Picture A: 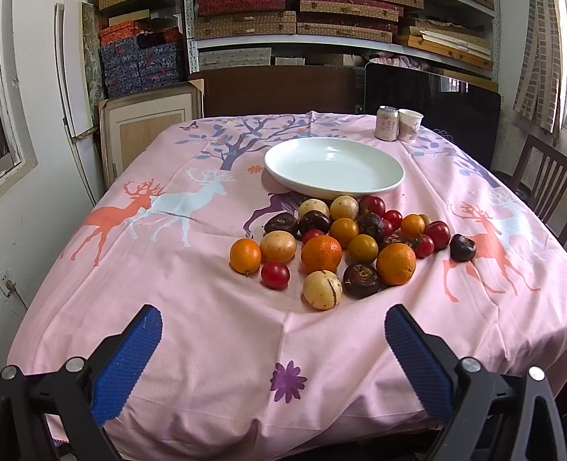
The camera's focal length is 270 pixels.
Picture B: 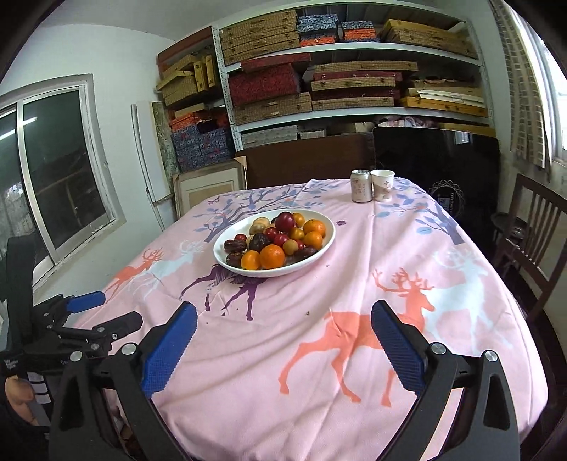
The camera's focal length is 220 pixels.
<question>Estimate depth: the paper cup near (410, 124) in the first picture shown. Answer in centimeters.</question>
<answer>65.9cm</answer>
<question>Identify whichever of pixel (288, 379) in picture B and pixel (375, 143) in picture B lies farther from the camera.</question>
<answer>pixel (375, 143) in picture B</answer>
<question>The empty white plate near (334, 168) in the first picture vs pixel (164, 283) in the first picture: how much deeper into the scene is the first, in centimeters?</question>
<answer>23.6cm</answer>
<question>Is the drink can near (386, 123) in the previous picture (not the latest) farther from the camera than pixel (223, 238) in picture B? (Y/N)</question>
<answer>Y</answer>
